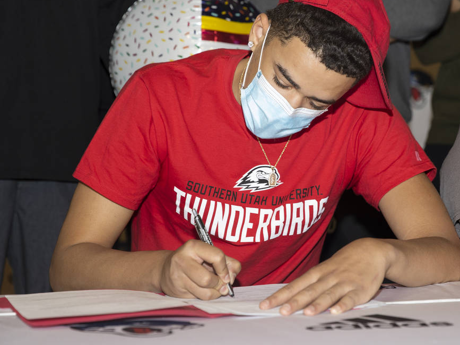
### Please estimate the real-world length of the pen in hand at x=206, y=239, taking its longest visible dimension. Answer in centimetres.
Roughly 13.9 centimetres

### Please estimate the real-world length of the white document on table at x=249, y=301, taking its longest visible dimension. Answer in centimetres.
Roughly 26.0 centimetres

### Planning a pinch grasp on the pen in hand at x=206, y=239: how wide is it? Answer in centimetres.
Roughly 1.2 centimetres

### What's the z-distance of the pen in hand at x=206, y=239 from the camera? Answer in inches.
Roughly 56.7 inches

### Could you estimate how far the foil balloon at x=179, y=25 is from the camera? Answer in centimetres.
Roughly 183.3 centimetres

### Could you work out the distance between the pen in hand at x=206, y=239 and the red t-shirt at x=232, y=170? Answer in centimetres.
Roughly 18.7 centimetres

